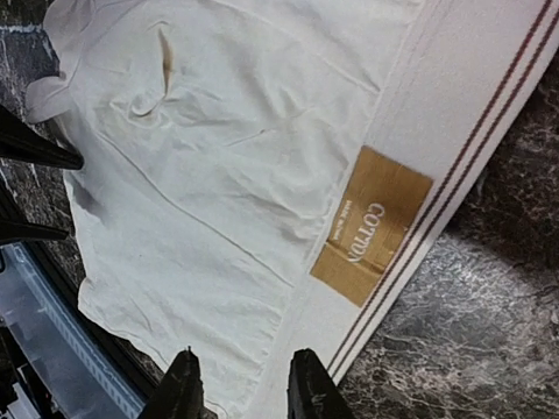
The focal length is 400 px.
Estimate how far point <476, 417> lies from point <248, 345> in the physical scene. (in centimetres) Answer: 11.4 centimetres.
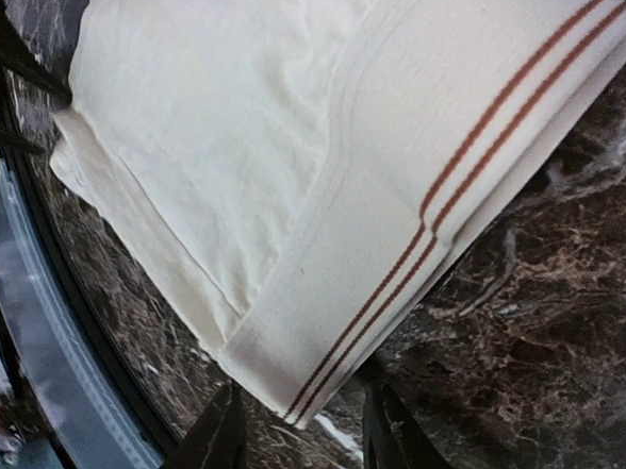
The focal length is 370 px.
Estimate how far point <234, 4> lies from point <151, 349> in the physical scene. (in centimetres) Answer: 16.9 centimetres.
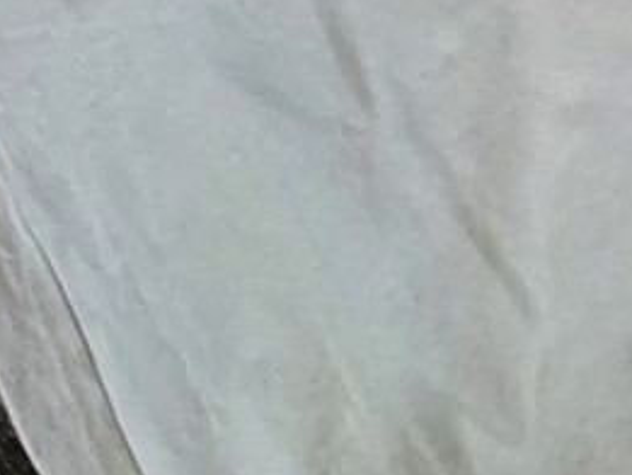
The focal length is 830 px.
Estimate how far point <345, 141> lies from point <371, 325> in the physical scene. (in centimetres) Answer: 2.3 centimetres.
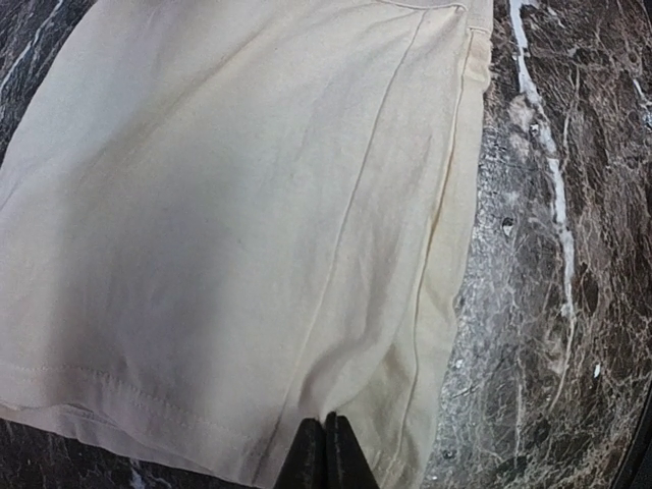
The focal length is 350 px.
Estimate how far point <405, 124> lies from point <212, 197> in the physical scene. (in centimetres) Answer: 6.6 centimetres.
